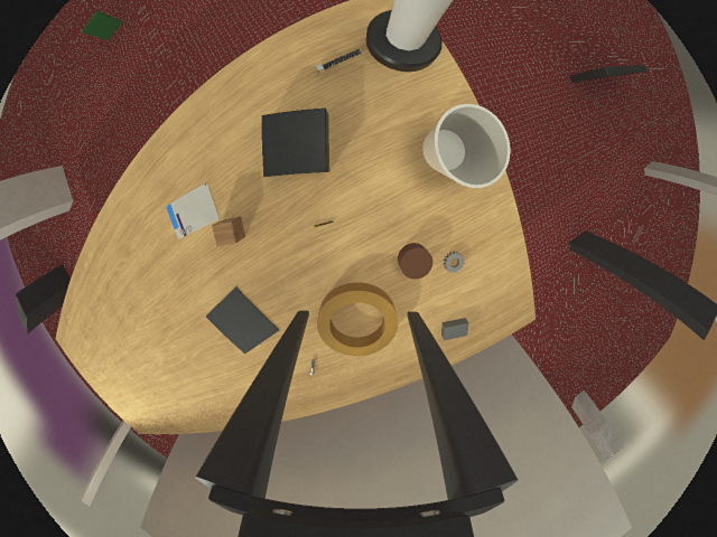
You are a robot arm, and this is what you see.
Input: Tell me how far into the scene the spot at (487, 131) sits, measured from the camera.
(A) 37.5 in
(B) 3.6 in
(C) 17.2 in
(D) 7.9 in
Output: D
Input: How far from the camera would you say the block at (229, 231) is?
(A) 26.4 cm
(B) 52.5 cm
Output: A
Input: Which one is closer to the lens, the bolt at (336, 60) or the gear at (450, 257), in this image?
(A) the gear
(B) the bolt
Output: B
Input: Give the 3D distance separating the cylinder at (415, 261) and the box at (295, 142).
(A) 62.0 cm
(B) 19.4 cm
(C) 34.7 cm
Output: B
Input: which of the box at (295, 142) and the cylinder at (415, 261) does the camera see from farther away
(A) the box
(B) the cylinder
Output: B
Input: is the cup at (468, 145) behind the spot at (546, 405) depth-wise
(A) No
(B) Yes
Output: A
